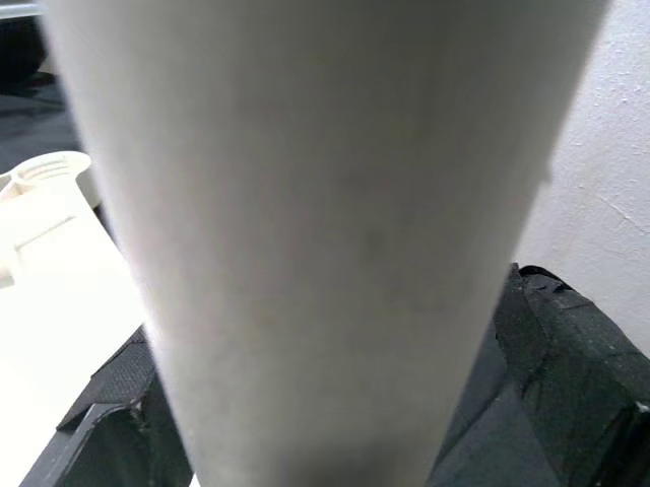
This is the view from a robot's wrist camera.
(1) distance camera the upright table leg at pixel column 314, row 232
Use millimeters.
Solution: Approximately 46 millimeters.
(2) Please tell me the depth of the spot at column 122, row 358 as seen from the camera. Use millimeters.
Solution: Approximately 70 millimeters.
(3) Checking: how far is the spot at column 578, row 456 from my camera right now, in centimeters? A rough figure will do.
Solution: Approximately 7 centimeters.
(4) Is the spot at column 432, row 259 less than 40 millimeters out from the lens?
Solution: No.
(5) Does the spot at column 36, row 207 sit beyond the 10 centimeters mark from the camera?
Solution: Yes.
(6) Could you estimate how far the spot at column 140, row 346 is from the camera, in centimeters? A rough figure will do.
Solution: Approximately 7 centimeters.
